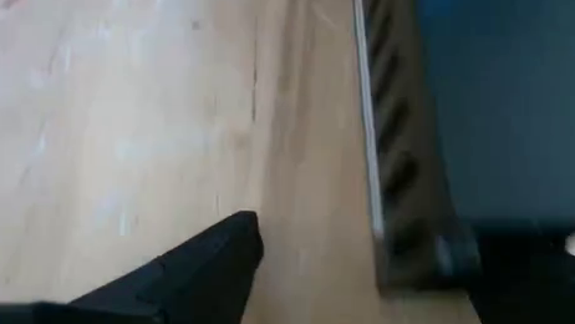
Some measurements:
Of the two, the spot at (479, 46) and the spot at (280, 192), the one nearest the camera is the spot at (479, 46).
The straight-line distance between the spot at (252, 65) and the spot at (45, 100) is 0.060 m.
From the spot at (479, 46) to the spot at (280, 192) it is 0.061 m.
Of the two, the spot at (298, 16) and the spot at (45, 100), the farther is the spot at (298, 16).
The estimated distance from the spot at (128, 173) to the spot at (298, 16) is 0.077 m.
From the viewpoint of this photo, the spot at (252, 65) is 0.130 m away.
